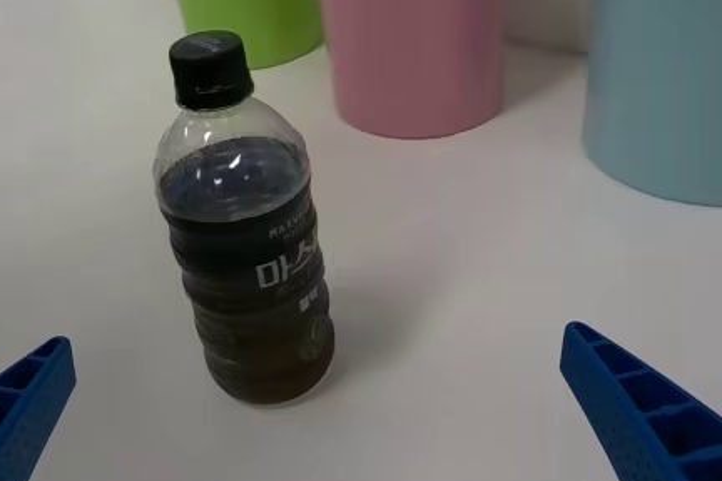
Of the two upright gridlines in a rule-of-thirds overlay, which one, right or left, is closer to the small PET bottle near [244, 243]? left
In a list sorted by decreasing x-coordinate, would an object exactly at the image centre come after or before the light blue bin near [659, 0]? after
